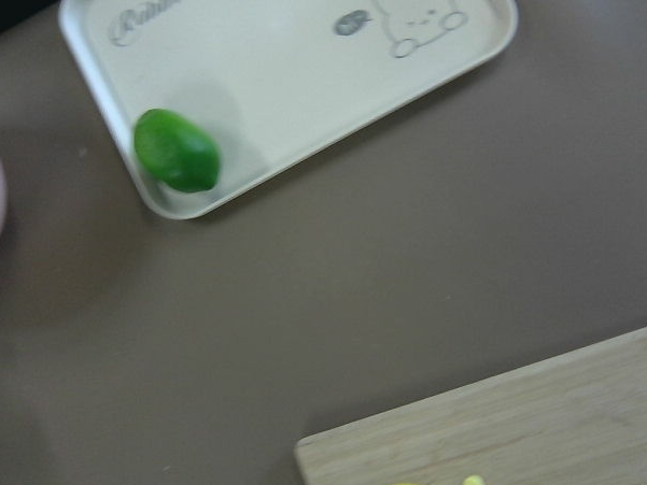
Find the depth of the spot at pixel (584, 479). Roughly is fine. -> roughly 12 inches
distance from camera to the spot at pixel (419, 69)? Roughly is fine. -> roughly 14 inches
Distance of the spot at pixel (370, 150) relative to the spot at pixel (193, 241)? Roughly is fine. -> roughly 6 inches
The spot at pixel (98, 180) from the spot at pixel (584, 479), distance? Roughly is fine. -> roughly 16 inches
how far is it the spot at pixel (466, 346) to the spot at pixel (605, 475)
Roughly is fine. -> roughly 4 inches
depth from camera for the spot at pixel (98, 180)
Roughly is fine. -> roughly 16 inches
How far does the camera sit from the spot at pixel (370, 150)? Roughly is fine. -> roughly 14 inches
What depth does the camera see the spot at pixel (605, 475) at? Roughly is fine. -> roughly 12 inches
